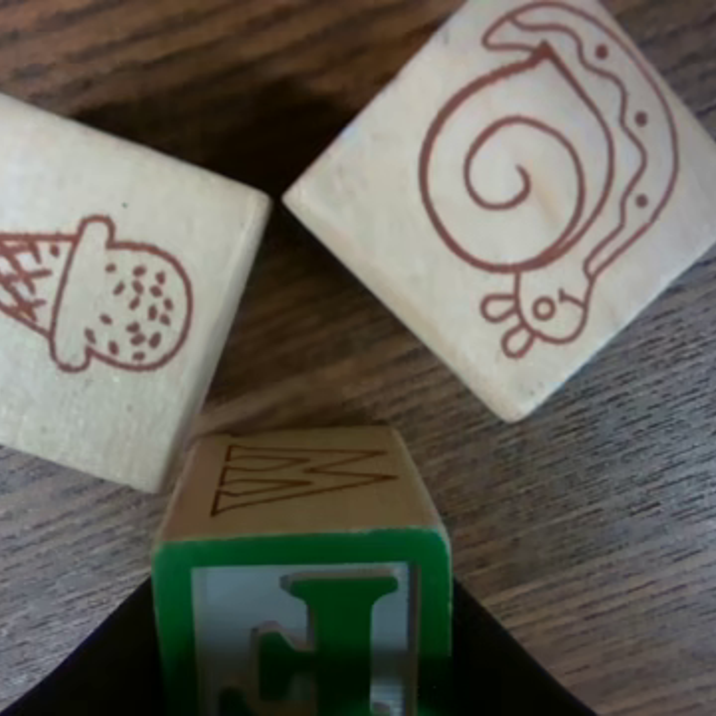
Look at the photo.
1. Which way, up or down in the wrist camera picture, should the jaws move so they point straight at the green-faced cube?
Up.
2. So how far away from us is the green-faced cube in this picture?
6 cm.
